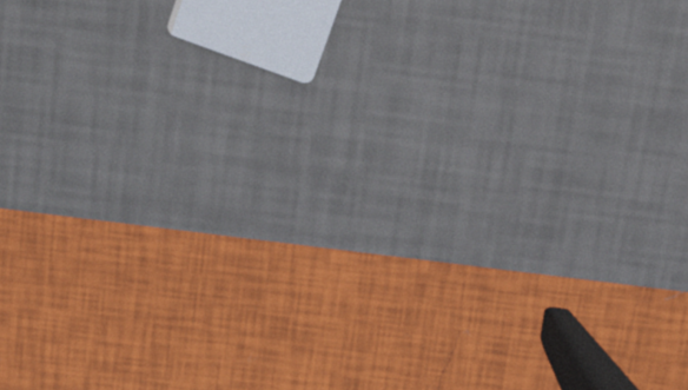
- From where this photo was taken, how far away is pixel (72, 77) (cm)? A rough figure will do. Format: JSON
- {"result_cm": 28}
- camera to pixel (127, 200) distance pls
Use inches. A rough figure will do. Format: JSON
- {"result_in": 11}
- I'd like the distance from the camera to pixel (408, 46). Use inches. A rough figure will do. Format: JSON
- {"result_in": 11}
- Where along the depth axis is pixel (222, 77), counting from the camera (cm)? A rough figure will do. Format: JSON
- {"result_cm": 28}
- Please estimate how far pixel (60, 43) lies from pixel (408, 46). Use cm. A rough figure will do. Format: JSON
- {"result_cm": 12}
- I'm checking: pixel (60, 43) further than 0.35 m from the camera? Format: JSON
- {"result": false}
